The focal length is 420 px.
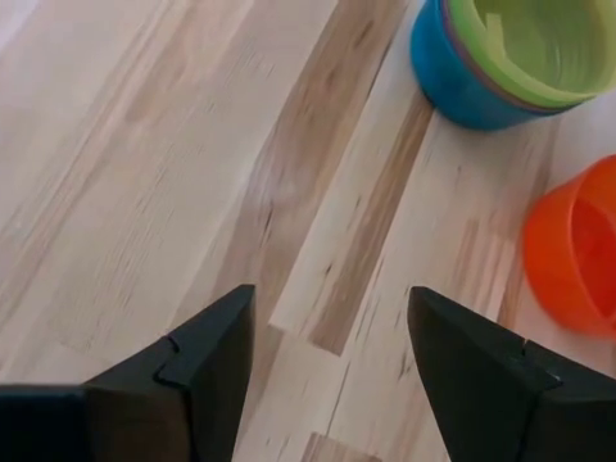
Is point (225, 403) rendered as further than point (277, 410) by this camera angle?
No

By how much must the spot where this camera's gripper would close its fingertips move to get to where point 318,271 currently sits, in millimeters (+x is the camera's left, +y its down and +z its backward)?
(3, 2, -120)

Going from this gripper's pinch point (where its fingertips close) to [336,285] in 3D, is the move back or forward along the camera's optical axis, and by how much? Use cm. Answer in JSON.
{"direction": "forward", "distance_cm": 12.2}

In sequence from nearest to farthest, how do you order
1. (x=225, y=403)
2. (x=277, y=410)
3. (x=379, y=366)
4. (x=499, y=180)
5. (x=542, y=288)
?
1. (x=225, y=403)
2. (x=277, y=410)
3. (x=379, y=366)
4. (x=542, y=288)
5. (x=499, y=180)

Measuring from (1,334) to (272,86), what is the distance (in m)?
0.185

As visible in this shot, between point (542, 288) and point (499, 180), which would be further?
point (499, 180)

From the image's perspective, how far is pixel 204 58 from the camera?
0.234m

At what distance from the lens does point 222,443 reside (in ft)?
0.257

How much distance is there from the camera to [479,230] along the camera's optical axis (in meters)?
0.269

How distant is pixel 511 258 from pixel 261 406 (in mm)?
184

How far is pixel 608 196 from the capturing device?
290 mm

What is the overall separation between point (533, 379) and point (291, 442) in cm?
17.4

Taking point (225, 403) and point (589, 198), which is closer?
point (225, 403)

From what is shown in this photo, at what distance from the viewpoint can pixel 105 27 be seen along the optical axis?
0.720 feet

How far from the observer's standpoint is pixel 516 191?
0.936 ft

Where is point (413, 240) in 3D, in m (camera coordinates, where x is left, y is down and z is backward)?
(-0.064, 0.006, -0.253)

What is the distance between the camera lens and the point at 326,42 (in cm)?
26.1

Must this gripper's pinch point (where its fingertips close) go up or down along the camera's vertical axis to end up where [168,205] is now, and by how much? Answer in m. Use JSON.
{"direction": "up", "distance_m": 0.033}

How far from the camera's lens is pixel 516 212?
11.10 inches

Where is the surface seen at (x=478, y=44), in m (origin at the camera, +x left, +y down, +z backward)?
(-0.089, -0.098, -0.218)

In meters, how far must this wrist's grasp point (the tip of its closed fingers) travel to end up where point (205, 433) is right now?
0.050

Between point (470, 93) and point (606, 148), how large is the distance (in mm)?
163

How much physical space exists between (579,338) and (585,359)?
15 mm

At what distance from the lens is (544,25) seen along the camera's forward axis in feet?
0.855

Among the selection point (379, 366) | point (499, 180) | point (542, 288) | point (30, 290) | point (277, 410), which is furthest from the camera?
point (499, 180)

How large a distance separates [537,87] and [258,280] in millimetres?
178

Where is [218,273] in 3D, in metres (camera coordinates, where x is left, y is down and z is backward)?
(0.046, 0.022, -0.213)
